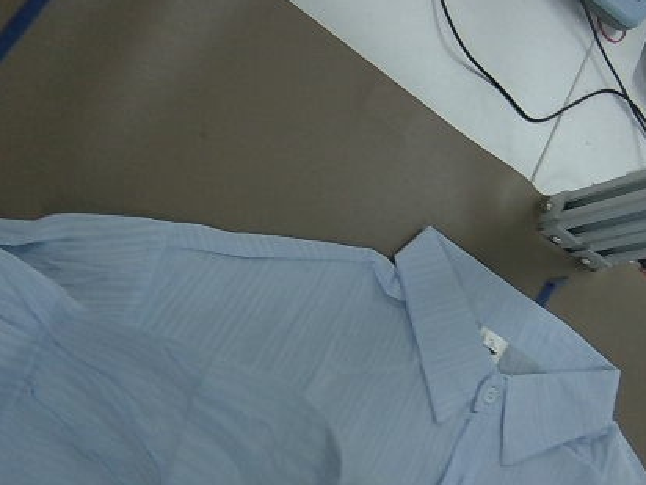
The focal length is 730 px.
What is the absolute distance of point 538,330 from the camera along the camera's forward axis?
0.54 meters

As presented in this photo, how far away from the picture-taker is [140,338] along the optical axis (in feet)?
1.18

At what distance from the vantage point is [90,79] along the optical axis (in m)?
0.45

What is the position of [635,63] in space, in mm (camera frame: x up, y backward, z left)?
(194, -775, -339)

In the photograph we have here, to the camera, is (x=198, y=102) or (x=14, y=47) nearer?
(x=14, y=47)

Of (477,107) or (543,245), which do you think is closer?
(543,245)

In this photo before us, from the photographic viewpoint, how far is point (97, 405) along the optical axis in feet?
1.17

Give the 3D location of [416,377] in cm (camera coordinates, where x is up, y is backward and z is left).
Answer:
(-9.3, -49.9, -6.4)

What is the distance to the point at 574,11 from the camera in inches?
29.53

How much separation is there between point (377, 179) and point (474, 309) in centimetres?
11.8

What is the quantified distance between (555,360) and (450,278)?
0.366ft

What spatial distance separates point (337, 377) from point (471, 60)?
1.185 ft

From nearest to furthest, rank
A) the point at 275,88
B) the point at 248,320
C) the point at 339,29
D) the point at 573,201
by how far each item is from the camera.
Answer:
1. the point at 248,320
2. the point at 275,88
3. the point at 573,201
4. the point at 339,29

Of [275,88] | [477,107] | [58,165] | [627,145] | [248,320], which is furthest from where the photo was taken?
[627,145]

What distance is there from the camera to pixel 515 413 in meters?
0.52

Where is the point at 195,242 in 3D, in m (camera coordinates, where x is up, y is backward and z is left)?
(0.000, -0.453, 0.078)

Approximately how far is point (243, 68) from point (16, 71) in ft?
0.44

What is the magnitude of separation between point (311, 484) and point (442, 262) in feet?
0.95

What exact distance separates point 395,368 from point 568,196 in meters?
0.18

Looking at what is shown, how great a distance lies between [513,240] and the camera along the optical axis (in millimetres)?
548

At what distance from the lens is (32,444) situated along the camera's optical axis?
36.2 centimetres

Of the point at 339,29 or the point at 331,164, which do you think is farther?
the point at 339,29

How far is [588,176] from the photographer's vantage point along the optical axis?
727mm
